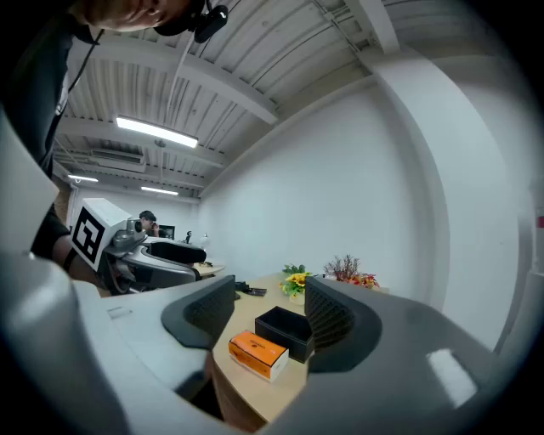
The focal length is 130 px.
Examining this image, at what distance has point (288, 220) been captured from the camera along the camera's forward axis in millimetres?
1439

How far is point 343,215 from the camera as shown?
0.99 metres

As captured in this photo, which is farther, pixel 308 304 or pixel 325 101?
pixel 325 101

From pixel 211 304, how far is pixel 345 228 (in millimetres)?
1119

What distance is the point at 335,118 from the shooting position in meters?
1.06

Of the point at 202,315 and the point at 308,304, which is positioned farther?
the point at 308,304

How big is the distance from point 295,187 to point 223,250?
2.13 metres

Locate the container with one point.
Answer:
[287, 330]

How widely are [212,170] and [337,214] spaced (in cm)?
370.5

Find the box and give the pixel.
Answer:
[259, 353]

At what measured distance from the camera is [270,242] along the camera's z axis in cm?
163.1

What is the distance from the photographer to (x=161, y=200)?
13.653ft

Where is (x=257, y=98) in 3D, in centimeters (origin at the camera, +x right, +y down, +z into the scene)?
(-16.9, -149.0, 129.0)

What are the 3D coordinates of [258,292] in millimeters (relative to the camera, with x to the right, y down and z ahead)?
(-84, 518, 783)

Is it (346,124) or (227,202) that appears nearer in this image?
(346,124)

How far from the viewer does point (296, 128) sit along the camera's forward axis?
4.708ft

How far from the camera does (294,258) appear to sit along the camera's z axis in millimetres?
1327

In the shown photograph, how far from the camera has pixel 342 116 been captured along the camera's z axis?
99.5 centimetres

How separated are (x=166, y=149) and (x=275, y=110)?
2227mm
